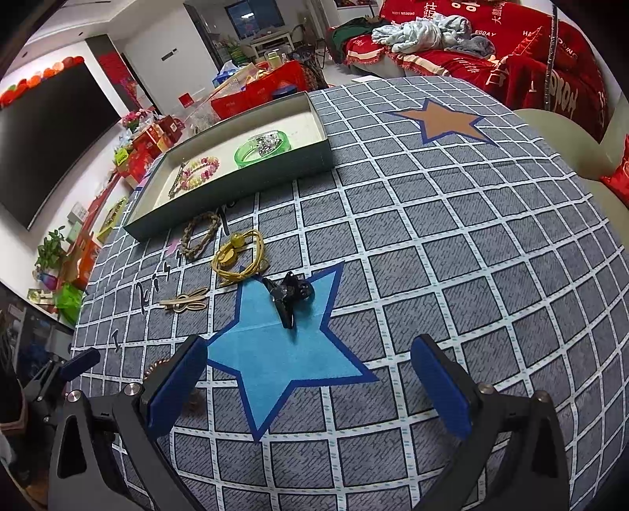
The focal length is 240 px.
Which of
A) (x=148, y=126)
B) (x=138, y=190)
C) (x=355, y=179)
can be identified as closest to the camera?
(x=355, y=179)

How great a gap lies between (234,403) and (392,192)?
0.689ft

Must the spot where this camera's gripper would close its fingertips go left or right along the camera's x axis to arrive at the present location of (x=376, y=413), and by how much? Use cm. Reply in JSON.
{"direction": "right", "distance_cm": 3.8}

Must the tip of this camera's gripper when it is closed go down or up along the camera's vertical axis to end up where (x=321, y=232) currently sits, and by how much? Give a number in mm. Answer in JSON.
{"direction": "up", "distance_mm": 66}

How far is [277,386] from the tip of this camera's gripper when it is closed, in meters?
0.046

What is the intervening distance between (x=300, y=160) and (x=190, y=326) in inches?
7.30

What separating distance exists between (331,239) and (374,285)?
0.171 feet

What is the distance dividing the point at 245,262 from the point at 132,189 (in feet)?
7.817

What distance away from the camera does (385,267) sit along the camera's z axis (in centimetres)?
16.4

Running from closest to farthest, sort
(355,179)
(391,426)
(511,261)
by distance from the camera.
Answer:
(391,426)
(511,261)
(355,179)

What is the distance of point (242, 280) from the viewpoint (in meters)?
0.193

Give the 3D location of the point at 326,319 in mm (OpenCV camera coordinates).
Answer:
(12, 33, 157)

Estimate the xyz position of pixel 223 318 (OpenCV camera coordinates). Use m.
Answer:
(-0.066, 0.039, 0.180)

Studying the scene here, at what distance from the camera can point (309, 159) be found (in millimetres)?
224

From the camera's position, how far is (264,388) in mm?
143

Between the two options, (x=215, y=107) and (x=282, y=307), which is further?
(x=215, y=107)

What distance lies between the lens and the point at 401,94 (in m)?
0.312

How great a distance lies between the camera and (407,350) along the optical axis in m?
0.131

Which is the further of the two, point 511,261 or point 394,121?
point 394,121

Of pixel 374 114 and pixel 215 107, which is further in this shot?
pixel 215 107

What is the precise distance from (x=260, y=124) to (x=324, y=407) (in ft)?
1.351

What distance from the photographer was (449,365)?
0.258 feet

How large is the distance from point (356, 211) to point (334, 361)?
122mm

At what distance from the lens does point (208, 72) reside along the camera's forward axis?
305.9 centimetres

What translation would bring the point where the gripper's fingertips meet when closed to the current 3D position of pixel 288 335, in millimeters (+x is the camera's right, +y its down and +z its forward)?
(-14, 8, 29)

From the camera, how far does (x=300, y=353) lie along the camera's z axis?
0.150m

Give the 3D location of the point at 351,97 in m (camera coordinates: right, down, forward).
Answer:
(0.076, -0.300, 0.341)
